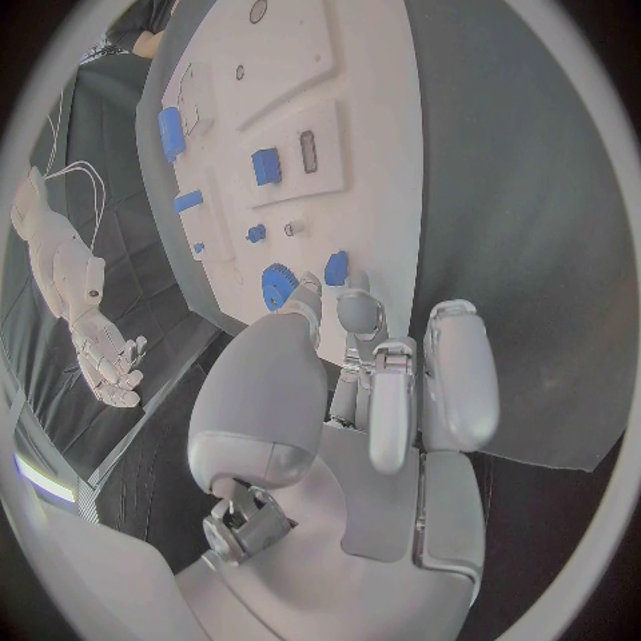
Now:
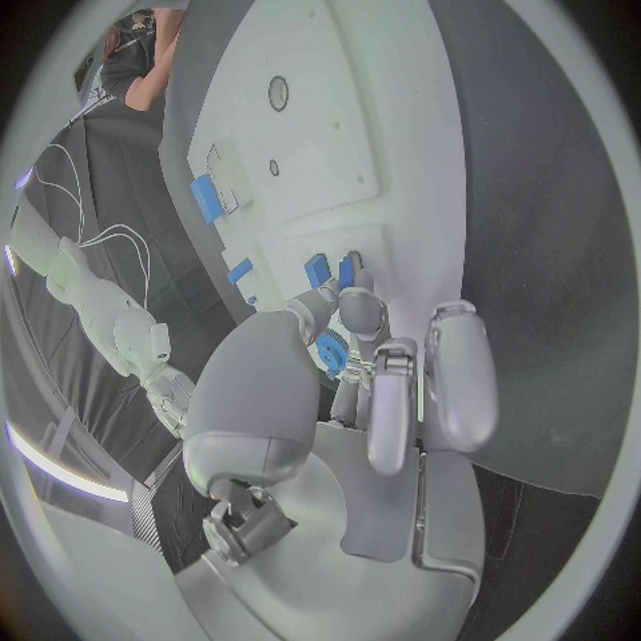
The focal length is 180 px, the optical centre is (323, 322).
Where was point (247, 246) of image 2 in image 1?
[201, 176]
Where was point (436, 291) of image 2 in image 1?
[394, 170]
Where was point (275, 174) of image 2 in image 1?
[240, 78]
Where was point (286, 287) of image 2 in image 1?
[234, 219]
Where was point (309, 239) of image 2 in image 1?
[261, 142]
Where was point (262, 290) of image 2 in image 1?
[211, 234]
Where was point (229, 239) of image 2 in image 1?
[185, 182]
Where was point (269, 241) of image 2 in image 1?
[223, 163]
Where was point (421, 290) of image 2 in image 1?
[377, 172]
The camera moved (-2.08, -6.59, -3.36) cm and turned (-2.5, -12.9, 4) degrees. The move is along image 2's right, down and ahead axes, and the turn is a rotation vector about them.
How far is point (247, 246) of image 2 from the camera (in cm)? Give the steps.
Same point in image 1: (201, 176)
Lens distortion: too large to triangulate
Estimated depth ≈ 23.8 cm
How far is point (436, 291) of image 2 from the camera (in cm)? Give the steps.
Same point in image 1: (394, 170)
Lens distortion: too large to triangulate
Estimated depth ≈ 11.2 cm
